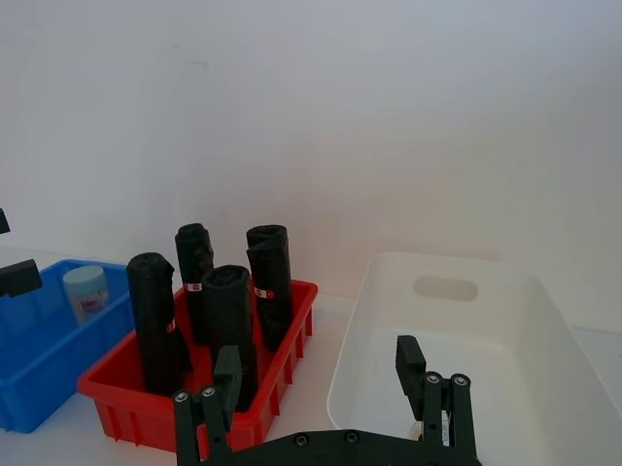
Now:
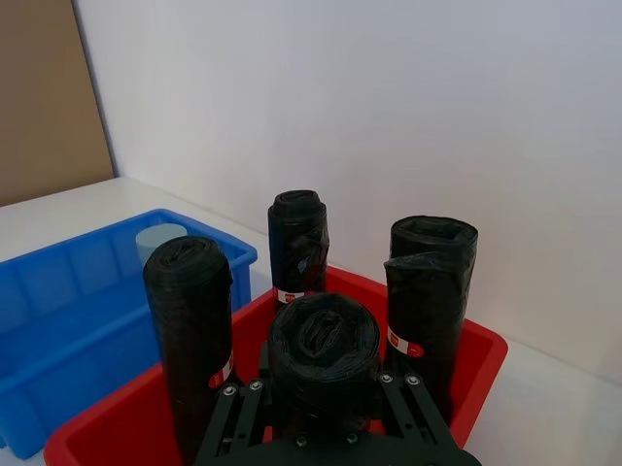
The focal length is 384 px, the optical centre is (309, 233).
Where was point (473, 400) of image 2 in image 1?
[302, 311]
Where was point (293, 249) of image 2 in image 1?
[195, 256]
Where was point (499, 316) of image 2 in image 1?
[318, 282]
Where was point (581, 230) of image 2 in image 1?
[343, 223]
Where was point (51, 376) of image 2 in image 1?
[45, 368]
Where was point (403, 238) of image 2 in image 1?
[253, 237]
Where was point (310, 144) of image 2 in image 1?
[180, 195]
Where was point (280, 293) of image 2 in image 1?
[189, 286]
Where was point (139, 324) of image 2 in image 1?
[93, 329]
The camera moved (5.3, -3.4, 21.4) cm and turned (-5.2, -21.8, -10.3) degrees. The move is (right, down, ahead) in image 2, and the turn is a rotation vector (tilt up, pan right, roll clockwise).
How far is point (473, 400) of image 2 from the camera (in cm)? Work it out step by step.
Match in image 1: (302, 311)
Lens distortion: small
Without the rotation = (302, 311) rotated by (5.2, 21.8, 10.3) degrees = (441, 290)
Shift in y = 290 - 400 = -110 px
Pixels from centre = 290 - 233 = 57 px
Depth = (focal length × move down - pixels from centre × move ahead) / shift = (384 × (-3.4) - 57 × 21.4) / (-110) = (-1305.6 - 1219.8) / (-110) = -2525.4 / (-110) = 23.0 cm
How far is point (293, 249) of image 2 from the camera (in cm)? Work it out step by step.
Match in image 1: (195, 256)
Lens distortion: small
Without the rotation = (195, 256) rotated by (5.2, 21.8, 10.3) degrees = (345, 214)
Shift in x = 345 - 293 = 52 px
Pixels from centre = 345 - 309 = 36 px
Depth = (focal length × move right - pixels from centre × move ahead) / shift = (384 × 5.3 - 36 × 21.4) / 52 = (2035.2 - 770.4) / 52 = 1264.8 / 52 = 24.3 cm
